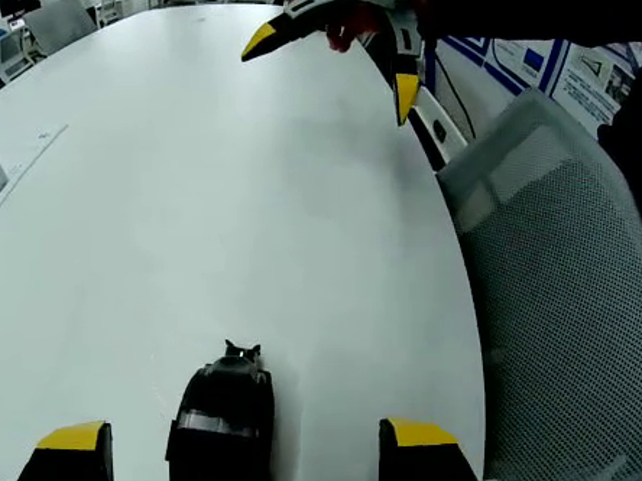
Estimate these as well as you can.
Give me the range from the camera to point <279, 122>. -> roughly 16.2in
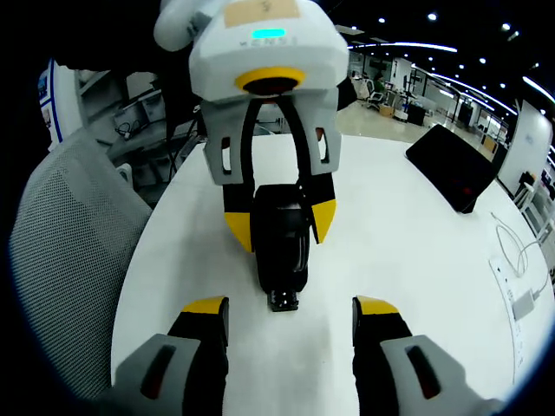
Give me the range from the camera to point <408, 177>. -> roughly 12.7in
